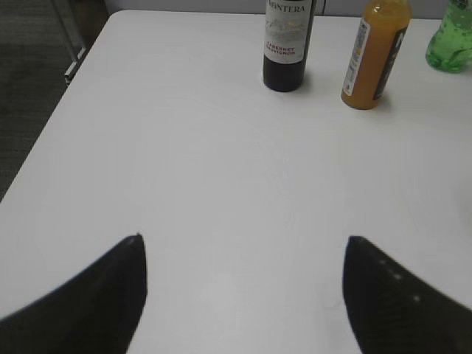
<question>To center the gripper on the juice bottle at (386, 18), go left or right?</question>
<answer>right</answer>
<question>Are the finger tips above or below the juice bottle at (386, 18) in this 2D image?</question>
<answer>below</answer>
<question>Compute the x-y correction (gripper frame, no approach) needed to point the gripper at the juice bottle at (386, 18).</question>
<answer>15.0 cm right, then 8.4 cm up</answer>
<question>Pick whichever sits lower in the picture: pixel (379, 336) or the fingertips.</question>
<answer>pixel (379, 336)</answer>
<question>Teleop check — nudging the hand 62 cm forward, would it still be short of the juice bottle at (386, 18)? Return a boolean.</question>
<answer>false</answer>
